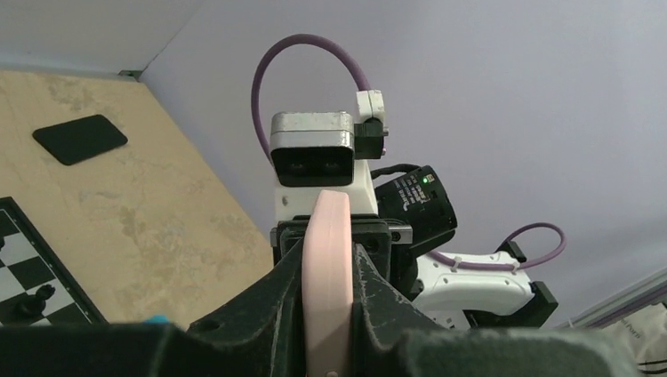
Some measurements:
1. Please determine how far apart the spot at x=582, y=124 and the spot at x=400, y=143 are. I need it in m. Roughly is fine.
About 0.35 meters
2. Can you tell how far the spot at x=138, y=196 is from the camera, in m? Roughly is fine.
About 0.68 meters
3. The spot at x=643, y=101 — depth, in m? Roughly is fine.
About 0.67 meters
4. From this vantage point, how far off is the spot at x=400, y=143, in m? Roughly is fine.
About 0.80 meters
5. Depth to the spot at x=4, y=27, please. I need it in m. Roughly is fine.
About 0.61 meters
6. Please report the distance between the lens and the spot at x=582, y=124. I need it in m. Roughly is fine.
About 0.70 meters
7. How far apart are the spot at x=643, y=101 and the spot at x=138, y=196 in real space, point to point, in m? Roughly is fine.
About 0.93 meters
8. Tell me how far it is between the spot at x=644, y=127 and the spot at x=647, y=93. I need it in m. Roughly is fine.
About 0.06 meters
